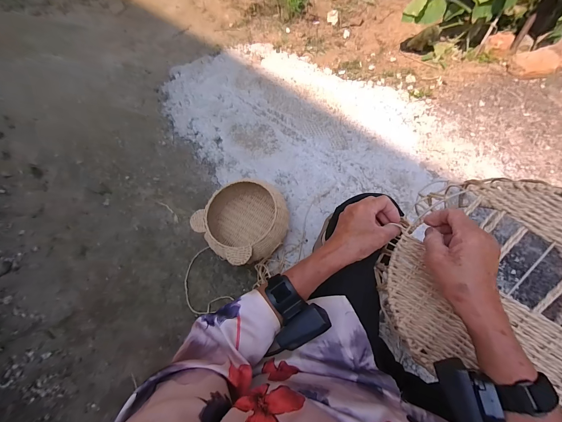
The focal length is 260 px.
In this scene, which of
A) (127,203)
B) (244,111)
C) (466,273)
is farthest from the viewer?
(244,111)

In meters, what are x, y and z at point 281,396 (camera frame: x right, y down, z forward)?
(0.001, 0.199, 0.278)

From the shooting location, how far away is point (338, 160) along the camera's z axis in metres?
1.13

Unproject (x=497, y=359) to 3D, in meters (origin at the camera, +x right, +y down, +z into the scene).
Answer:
(0.214, 0.147, 0.256)

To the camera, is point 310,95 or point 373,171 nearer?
point 373,171

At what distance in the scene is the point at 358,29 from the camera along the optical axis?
1.62 m

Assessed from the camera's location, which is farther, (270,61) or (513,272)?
(270,61)

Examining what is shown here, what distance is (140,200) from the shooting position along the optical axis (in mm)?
1074

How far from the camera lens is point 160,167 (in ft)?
3.80

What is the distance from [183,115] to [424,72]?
4.219ft

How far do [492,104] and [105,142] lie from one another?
75.34 inches

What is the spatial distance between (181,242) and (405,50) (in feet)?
5.11

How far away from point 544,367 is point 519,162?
1.14 meters

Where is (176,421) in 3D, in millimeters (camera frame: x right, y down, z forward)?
(-86, 173, 212)

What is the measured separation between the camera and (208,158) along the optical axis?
117.7 cm

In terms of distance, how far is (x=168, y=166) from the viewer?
1166 mm

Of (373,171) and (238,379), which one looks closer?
(238,379)

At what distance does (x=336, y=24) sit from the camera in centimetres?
164.3

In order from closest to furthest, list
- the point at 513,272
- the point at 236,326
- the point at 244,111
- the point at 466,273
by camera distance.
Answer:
1. the point at 466,273
2. the point at 236,326
3. the point at 513,272
4. the point at 244,111

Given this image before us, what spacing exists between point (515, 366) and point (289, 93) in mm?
1356

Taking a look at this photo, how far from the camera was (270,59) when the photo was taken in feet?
4.92

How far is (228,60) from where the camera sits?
4.925 feet

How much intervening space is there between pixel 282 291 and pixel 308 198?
0.73 metres
